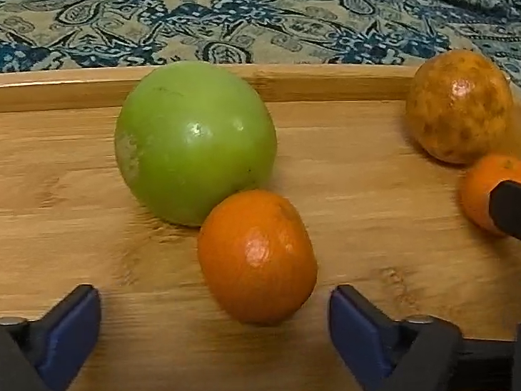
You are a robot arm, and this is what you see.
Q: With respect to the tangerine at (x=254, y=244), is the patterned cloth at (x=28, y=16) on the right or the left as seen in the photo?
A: left
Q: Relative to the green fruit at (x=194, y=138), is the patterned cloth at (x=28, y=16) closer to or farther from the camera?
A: farther
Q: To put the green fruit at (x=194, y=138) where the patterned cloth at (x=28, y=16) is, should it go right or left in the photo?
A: left
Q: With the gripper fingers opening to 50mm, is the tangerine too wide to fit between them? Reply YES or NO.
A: NO
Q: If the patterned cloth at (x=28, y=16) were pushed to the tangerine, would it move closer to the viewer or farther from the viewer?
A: closer
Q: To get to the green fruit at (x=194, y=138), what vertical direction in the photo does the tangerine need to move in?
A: up
